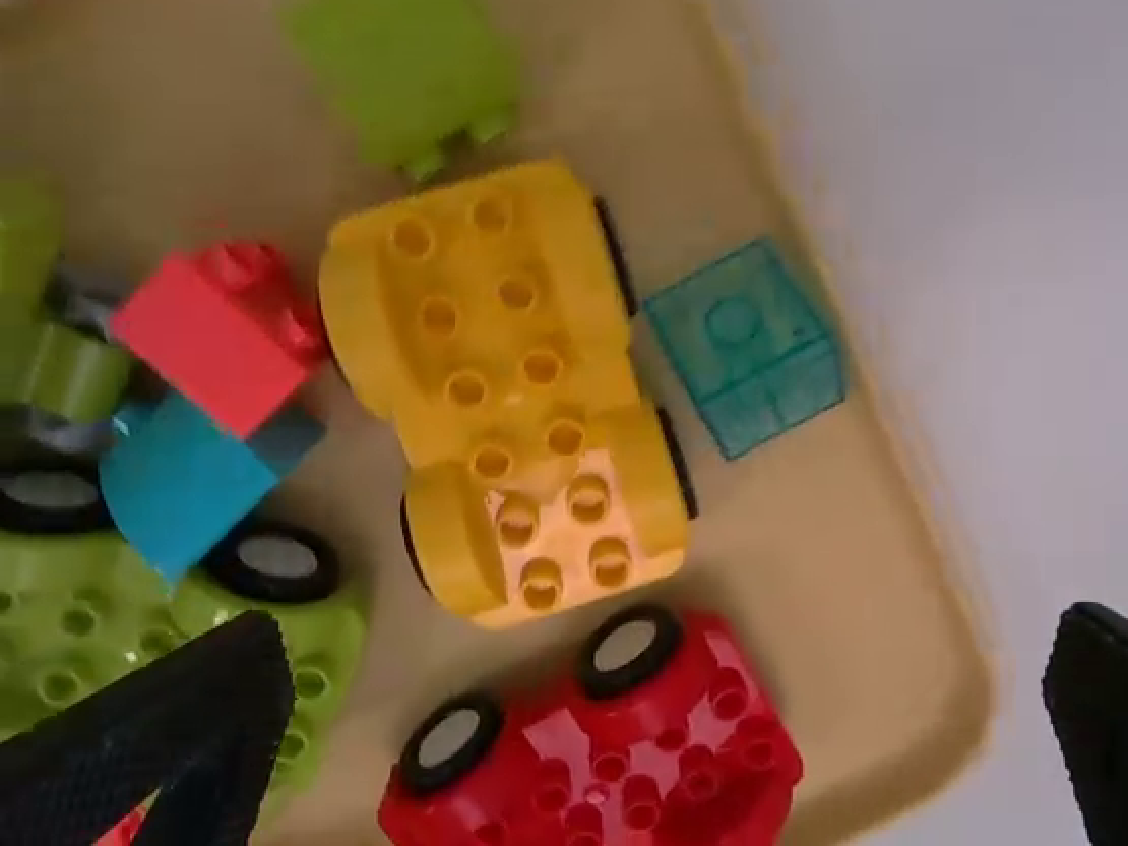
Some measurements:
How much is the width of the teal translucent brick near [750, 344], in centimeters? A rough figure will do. approximately 4 centimeters
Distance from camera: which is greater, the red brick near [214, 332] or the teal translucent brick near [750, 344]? the teal translucent brick
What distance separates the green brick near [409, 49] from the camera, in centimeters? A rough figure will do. approximately 15 centimeters
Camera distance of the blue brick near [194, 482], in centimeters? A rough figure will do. approximately 15 centimeters
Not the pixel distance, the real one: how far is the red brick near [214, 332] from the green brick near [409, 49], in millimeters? approximately 66 millimeters
